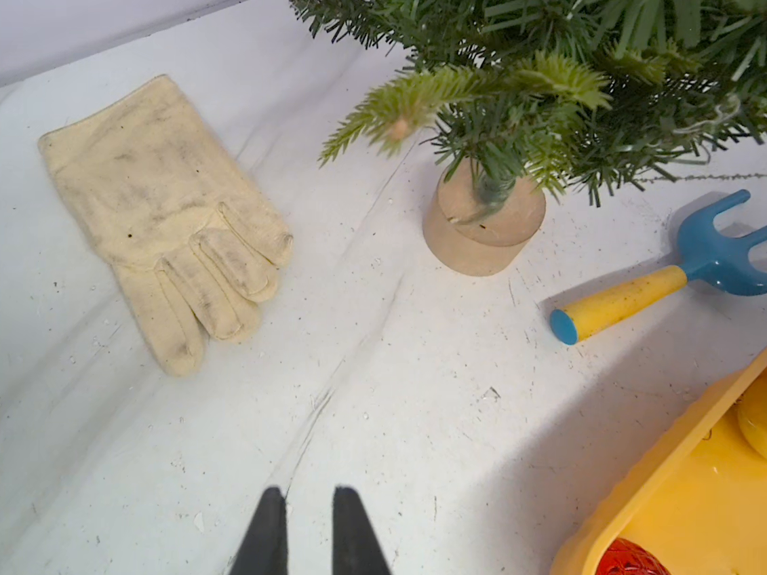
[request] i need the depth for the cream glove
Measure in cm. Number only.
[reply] 37.1
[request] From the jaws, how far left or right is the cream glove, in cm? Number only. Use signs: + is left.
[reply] 10.7
